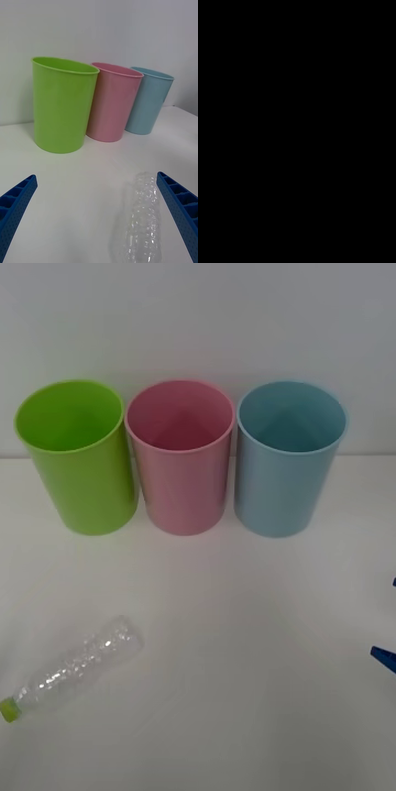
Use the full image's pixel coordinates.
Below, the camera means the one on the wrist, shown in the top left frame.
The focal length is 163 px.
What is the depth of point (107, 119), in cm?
50.0
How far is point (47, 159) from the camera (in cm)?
42.3
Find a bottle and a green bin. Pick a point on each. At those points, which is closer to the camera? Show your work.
Bottle: pixel (142, 222), depth ≈ 29.1 cm
Green bin: pixel (61, 104), depth ≈ 37.4 cm
Compare the depths: 29.1 < 37.4
Closer to the camera: bottle
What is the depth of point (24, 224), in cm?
27.1
